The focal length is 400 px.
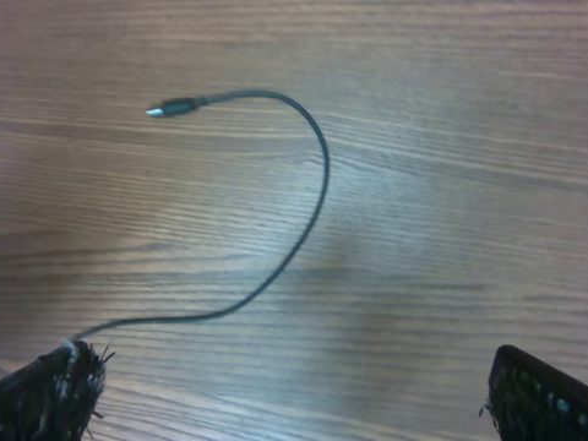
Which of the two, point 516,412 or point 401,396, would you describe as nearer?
point 516,412

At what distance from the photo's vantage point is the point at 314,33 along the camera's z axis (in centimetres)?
33.4

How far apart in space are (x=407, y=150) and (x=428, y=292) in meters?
0.12

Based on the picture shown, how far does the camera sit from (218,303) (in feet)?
1.10

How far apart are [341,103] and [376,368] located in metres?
0.22

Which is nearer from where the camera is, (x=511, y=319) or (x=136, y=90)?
(x=511, y=319)

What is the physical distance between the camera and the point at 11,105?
0.36 m

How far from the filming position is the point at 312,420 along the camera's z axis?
0.32 m

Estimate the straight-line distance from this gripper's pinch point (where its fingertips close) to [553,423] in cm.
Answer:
5.3

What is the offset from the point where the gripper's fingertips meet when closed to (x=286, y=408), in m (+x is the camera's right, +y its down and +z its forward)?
(-0.007, 0.120, 0.231)

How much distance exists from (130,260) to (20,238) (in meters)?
0.11

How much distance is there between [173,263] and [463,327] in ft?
0.80

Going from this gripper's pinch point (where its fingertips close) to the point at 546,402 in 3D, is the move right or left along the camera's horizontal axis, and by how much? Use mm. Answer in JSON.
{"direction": "right", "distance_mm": 47}

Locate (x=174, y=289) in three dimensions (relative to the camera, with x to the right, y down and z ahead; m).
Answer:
(-0.101, 0.059, 0.339)

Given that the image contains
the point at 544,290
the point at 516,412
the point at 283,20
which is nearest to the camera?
the point at 516,412

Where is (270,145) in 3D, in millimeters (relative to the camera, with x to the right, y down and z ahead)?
(-20, -63, 335)

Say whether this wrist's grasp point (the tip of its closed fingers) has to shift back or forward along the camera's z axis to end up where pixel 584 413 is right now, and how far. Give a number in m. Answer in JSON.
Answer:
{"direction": "back", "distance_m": 0.030}

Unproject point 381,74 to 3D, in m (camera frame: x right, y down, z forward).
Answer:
(0.073, -0.121, 0.326)

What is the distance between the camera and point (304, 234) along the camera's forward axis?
329 millimetres

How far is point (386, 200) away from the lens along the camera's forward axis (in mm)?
322

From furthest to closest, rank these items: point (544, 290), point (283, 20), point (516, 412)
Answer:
point (283, 20), point (544, 290), point (516, 412)

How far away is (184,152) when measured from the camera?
34.3 cm

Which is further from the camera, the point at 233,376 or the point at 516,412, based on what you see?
the point at 233,376

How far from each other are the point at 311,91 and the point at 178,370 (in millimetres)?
261

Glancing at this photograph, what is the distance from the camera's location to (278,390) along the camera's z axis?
0.33m

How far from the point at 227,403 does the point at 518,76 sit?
1.176 ft

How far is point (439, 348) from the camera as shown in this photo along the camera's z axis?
0.31m
